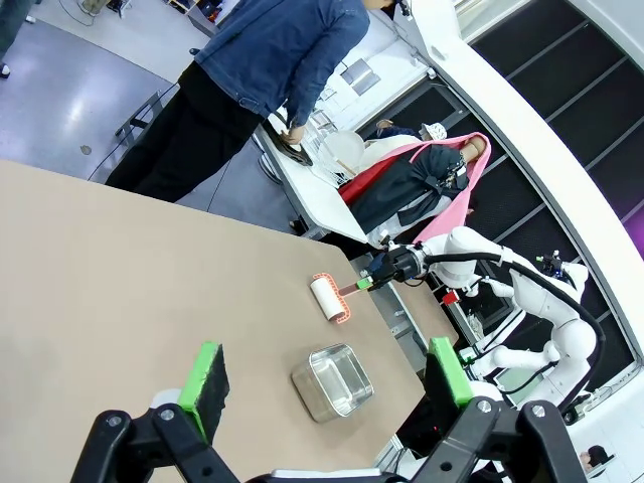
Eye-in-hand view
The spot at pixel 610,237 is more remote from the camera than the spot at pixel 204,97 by 2.1 metres.
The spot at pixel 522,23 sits 3.7 metres from the camera.
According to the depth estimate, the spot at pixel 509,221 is 4.0 metres from the camera.
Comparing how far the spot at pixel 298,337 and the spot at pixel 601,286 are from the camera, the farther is the spot at pixel 601,286.
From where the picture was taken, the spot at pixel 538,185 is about 3.7 metres away.
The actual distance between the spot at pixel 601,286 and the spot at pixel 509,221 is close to 1.4 metres.
